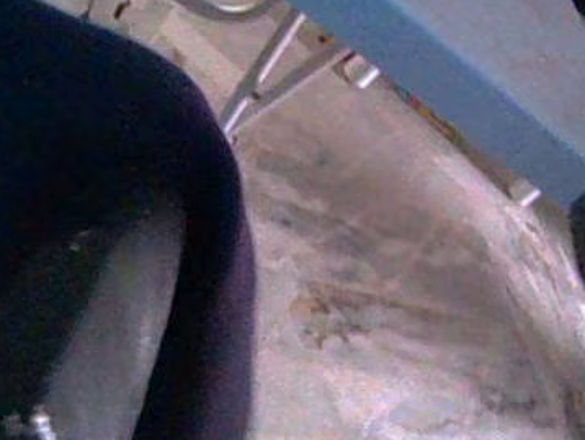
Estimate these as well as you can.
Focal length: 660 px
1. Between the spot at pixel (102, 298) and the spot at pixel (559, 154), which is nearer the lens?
the spot at pixel (102, 298)
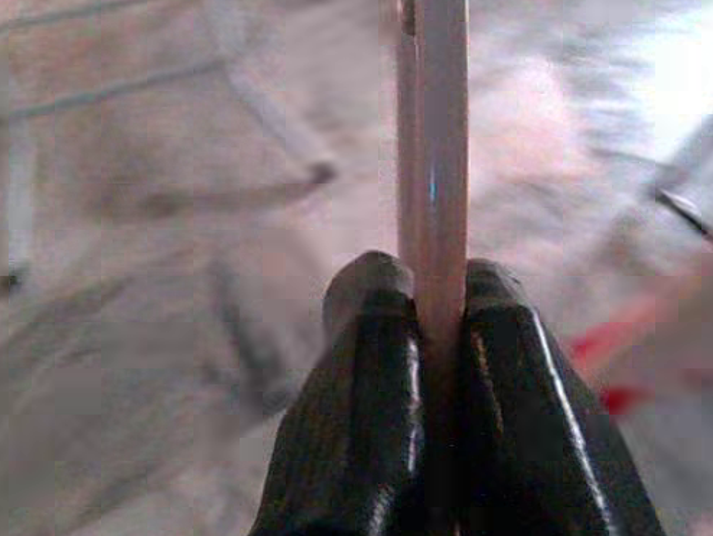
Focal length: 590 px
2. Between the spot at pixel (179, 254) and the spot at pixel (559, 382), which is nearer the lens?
the spot at pixel (559, 382)
